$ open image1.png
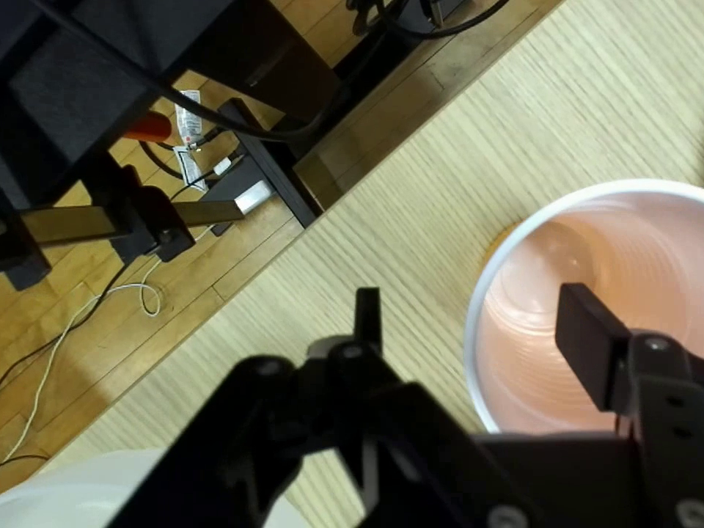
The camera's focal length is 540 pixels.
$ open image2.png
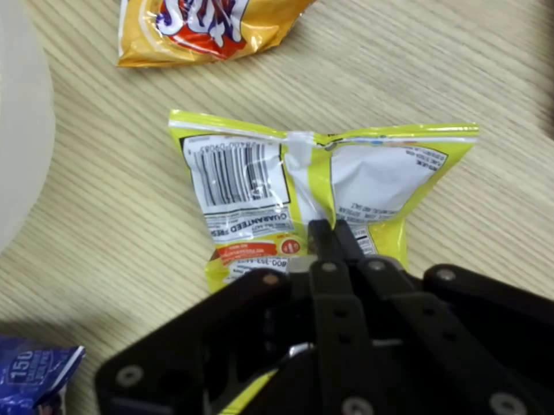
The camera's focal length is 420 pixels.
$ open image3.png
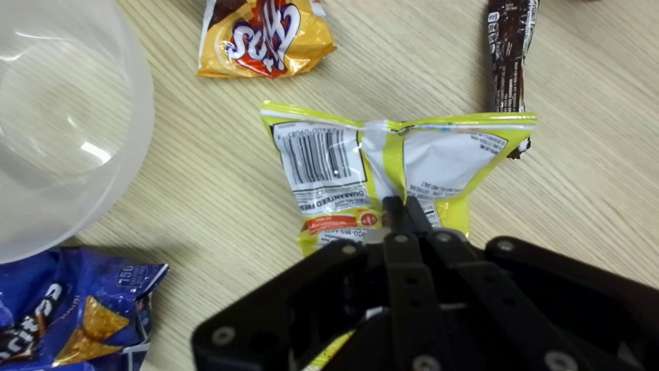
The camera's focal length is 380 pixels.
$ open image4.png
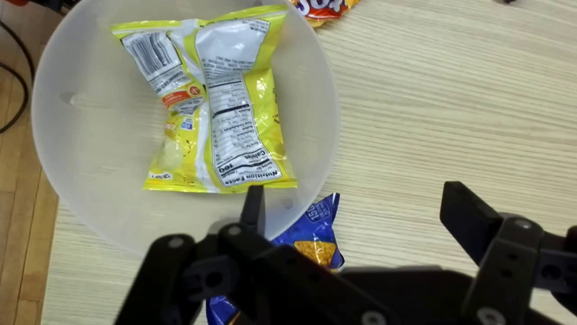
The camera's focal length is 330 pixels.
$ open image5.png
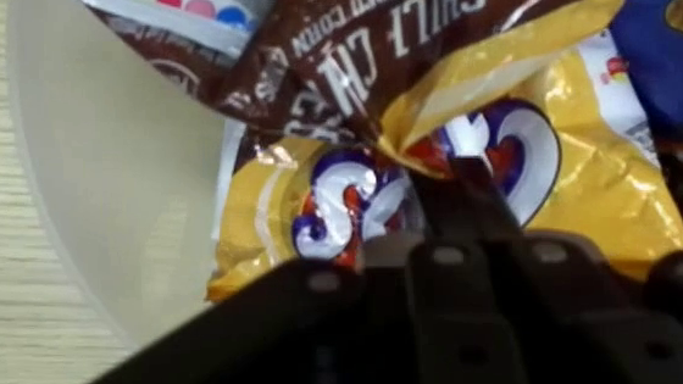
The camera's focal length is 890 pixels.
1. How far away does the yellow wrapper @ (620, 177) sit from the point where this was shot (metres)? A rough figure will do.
0.17 m.
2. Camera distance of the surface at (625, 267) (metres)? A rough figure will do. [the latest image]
0.17 m.
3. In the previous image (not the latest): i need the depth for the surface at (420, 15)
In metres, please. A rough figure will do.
0.32 m.
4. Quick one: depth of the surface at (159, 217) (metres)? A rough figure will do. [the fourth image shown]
0.27 m.
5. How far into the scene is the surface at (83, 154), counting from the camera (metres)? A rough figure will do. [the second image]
0.23 m.
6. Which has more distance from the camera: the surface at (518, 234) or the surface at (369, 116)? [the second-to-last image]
The surface at (369, 116).
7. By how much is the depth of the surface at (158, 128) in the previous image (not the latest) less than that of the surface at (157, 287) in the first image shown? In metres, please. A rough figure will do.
0.85 m.
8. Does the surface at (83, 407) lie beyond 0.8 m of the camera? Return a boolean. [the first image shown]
True
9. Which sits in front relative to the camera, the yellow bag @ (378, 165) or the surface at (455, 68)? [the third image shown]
The yellow bag @ (378, 165).
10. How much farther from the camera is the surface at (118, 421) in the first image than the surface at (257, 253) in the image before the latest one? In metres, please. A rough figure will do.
0.21 m.
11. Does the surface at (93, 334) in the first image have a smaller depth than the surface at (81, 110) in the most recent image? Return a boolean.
False
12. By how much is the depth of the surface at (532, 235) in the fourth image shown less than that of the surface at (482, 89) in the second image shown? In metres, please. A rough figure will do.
0.11 m.
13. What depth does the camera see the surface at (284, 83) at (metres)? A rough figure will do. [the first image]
0.55 m.
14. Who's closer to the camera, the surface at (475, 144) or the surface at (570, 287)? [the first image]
The surface at (570, 287).
